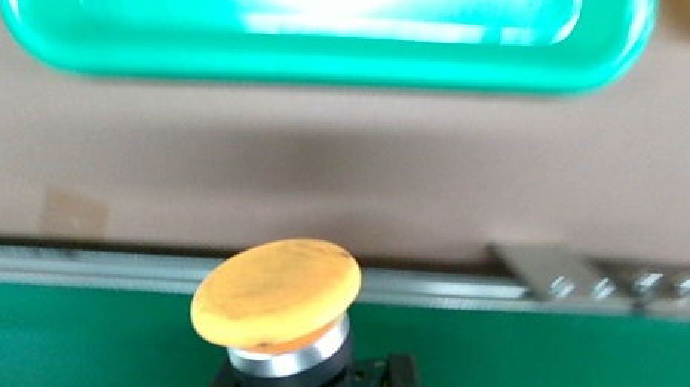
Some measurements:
- i wonder if the yellow button located at (278, 294) is wider than 20mm
Return a boolean.
- True
- what depth is the yellow button located at (278, 294) at
- The yellow button located at (278, 294) is at a depth of 130mm.
